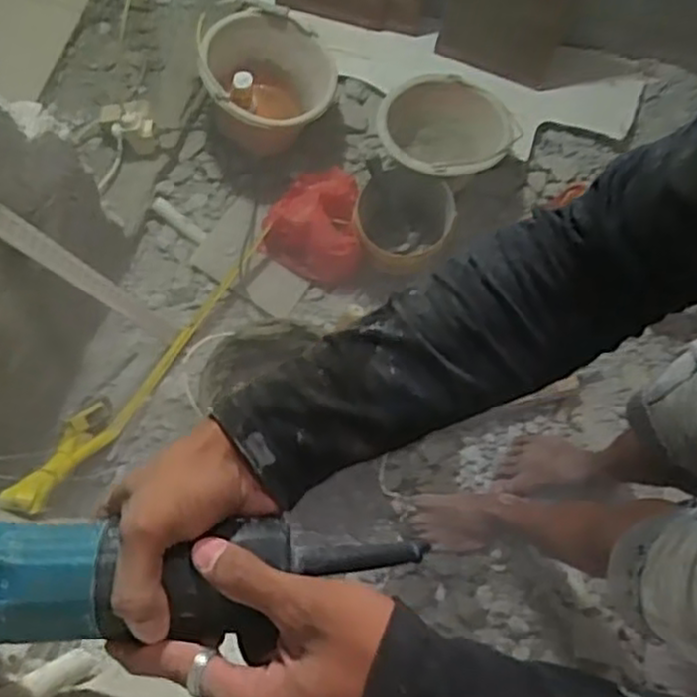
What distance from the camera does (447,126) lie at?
1.445 meters

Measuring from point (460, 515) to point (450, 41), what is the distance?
3.143ft

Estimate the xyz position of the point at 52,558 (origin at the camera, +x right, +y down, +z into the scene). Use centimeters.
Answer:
(-15.5, 10.9, 37.2)

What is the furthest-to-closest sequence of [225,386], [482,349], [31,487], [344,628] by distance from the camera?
1. [225,386]
2. [31,487]
3. [482,349]
4. [344,628]

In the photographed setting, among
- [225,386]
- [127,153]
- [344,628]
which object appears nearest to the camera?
[344,628]

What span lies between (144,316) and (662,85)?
113.5cm

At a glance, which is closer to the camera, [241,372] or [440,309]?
[440,309]

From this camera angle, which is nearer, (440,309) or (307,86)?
(440,309)

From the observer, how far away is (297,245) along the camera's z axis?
1.378 metres

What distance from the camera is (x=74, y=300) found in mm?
1176

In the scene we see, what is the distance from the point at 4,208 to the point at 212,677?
2.389 feet

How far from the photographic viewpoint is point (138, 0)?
57.36 inches

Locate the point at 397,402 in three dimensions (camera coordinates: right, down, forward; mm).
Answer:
(27, 29, 414)

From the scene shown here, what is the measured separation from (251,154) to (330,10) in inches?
13.72

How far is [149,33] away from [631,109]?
1.022 m

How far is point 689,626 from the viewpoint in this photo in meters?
0.709

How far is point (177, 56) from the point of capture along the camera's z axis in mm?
1480

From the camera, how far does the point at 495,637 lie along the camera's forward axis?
1.315 meters

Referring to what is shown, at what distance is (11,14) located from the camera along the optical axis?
138.3 centimetres

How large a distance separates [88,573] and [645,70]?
4.919 ft

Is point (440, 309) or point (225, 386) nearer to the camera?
point (440, 309)

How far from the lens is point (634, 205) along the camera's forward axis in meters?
0.373

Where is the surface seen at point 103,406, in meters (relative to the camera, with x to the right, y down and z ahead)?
(-0.455, 0.106, 1.314)
